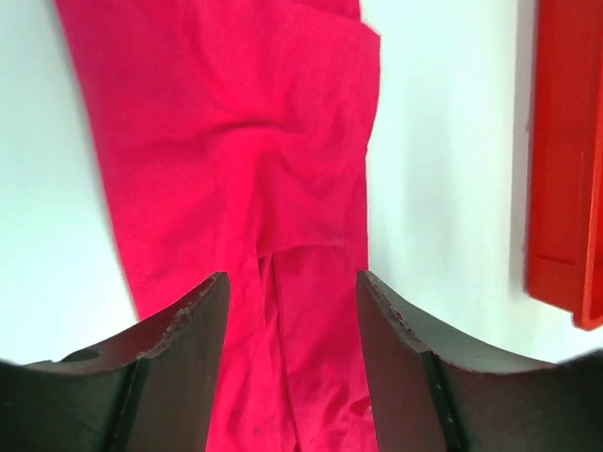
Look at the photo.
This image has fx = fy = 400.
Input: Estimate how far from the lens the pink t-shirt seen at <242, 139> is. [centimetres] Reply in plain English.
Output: The camera sees the pink t-shirt seen at <242, 139> at a depth of 28.9 cm.
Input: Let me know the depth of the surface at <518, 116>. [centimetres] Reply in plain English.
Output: Along the camera's viewing axis, the surface at <518, 116> is 45.2 cm out.
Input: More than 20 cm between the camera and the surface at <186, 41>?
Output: Yes
